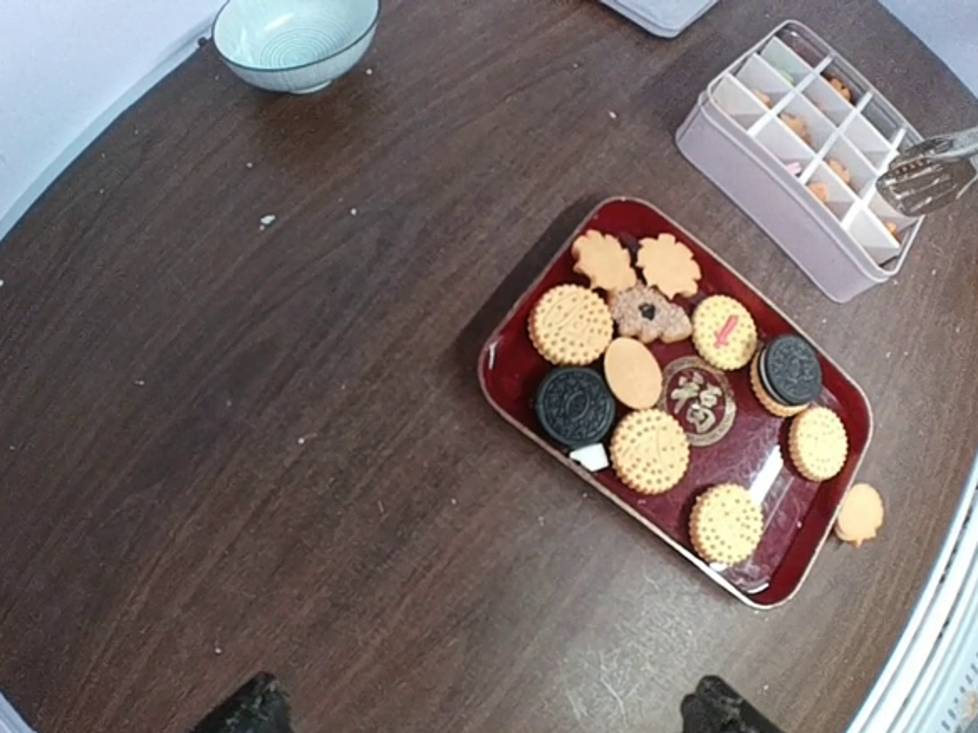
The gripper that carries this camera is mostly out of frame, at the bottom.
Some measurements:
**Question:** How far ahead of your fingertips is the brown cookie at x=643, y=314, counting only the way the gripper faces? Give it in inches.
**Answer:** Close to 10 in.

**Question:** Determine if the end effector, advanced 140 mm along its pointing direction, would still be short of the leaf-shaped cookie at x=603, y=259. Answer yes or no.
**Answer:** yes

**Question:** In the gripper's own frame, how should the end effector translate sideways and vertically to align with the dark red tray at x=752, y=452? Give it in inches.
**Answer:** It's 7 in to the right and 3 in down in the gripper's frame.

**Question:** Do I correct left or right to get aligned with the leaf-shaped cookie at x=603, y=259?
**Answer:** My answer: right.

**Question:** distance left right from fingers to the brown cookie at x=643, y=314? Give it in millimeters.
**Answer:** Approximately 93 mm to the right.

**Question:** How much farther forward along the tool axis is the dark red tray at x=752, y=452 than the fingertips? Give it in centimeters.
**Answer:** Approx. 23 cm.

